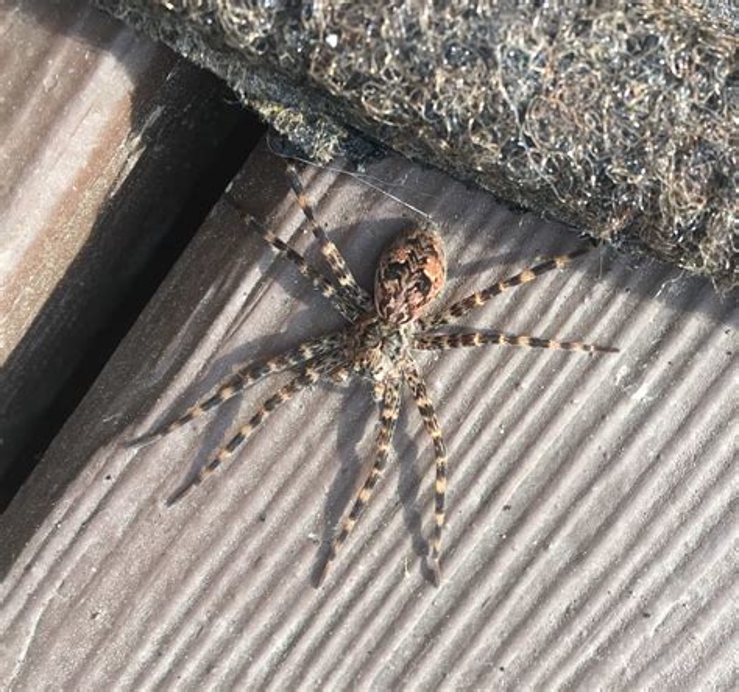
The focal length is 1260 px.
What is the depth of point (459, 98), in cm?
13.4
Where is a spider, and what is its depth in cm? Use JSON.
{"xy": [373, 351], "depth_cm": 15.7}
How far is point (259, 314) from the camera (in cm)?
15.9
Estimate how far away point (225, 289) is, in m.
0.159
